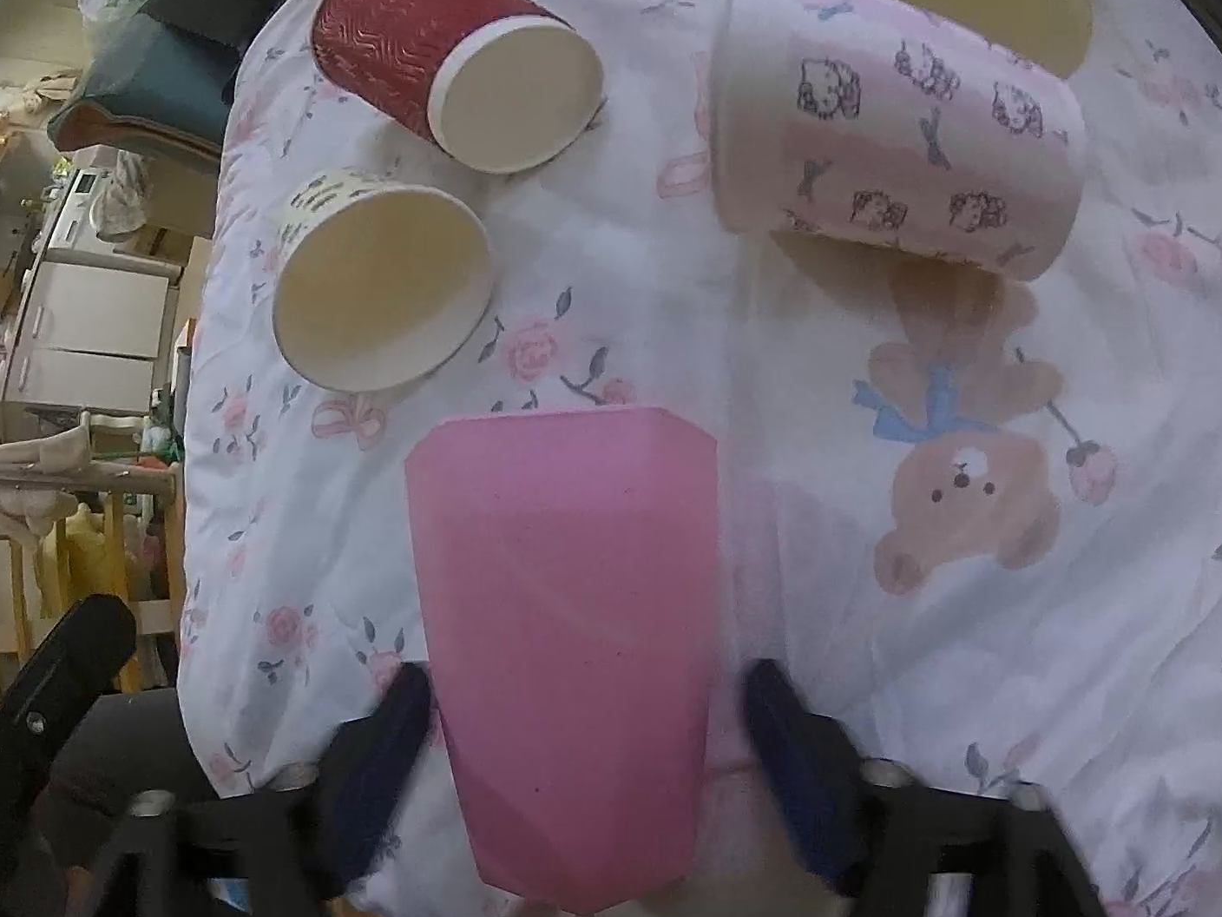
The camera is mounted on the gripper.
To push the pink faceted plastic cup at (563,535) away from the pink-patterned cup at (867,119), should I put my hand on the left or right side of the pink faceted plastic cup at (563,535), as seen from the camera?
(A) left
(B) right
(B) right
To find the pink faceted plastic cup at (563,535) in the image after spotting the pink-patterned cup at (867,119), should I look left or right?
(A) right
(B) left
(B) left
